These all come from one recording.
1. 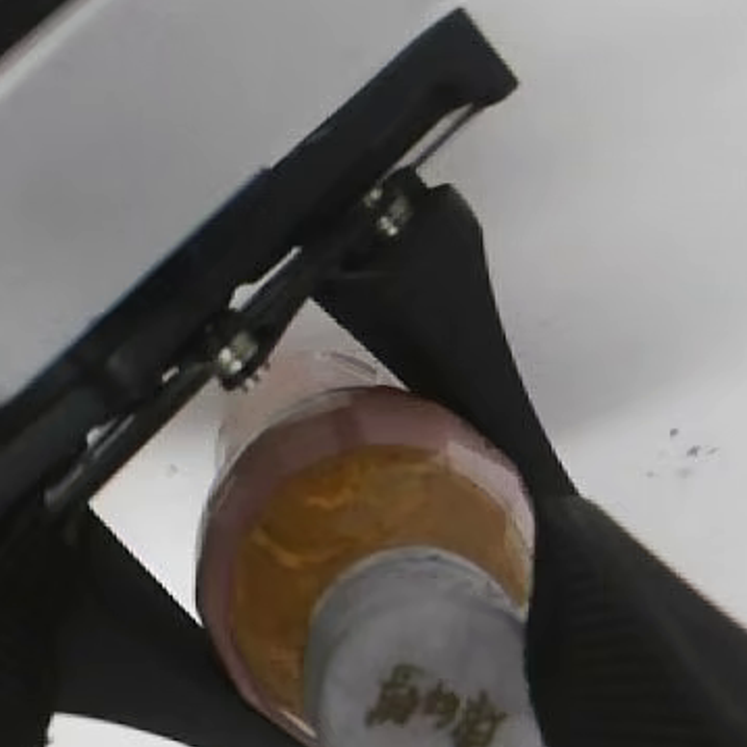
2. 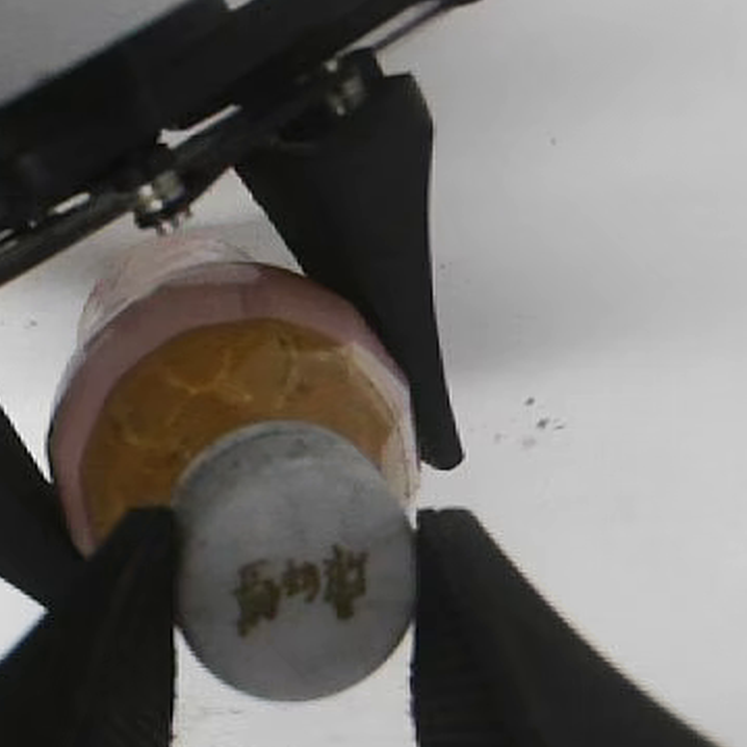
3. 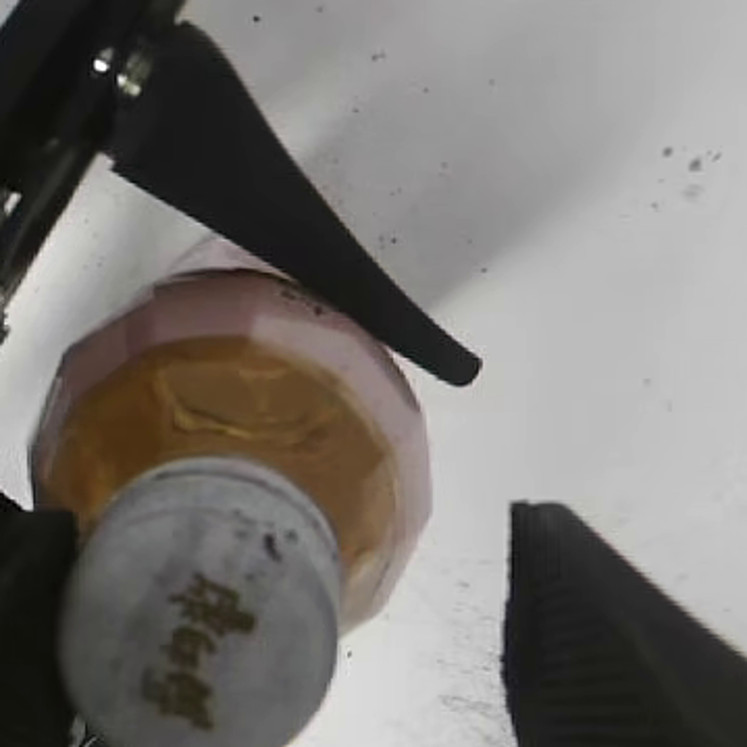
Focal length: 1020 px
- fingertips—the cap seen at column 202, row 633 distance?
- around 20mm
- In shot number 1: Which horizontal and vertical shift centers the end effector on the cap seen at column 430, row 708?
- 15mm to the right; 12mm down
